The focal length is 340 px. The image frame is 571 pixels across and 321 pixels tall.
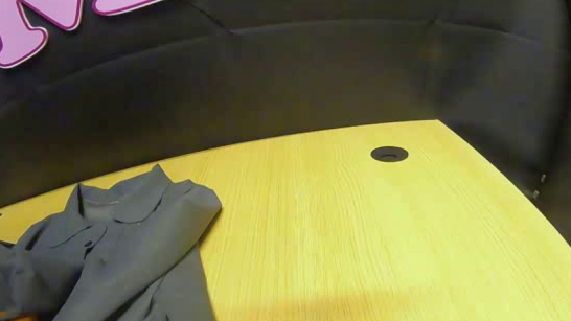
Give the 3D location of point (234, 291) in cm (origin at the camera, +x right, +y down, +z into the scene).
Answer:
(-4.5, 13.1, 27.5)

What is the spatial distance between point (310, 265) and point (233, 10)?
1.322 ft

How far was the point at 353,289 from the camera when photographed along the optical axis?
0.832ft

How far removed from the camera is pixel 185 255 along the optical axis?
1.036ft

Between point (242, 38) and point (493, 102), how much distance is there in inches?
17.17

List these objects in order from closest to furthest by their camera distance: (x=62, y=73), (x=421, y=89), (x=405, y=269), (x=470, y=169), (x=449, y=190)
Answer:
(x=405, y=269)
(x=449, y=190)
(x=470, y=169)
(x=62, y=73)
(x=421, y=89)

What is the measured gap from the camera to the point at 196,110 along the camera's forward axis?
1.819 ft

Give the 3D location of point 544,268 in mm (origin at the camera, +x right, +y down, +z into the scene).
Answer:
(243, 87, 228)

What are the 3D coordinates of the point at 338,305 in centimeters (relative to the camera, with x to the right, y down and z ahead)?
(4.4, 12.7, 23.8)

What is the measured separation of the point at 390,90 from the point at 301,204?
1.000ft

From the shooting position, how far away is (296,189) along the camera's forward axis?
0.432 metres

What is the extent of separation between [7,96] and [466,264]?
2.415 ft

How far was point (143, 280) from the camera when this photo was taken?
26.8 cm

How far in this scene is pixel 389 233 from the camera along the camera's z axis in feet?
1.039

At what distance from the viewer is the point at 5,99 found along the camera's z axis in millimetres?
458

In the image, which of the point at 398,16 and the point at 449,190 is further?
the point at 398,16

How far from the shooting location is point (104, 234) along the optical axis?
41.0cm

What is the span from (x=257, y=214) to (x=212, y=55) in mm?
289

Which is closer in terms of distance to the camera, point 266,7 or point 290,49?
point 266,7

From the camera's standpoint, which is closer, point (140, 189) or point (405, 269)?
point (405, 269)

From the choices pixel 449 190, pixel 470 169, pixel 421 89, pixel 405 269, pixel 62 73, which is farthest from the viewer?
pixel 421 89

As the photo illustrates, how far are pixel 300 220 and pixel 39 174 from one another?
0.597 m

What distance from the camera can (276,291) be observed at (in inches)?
10.47
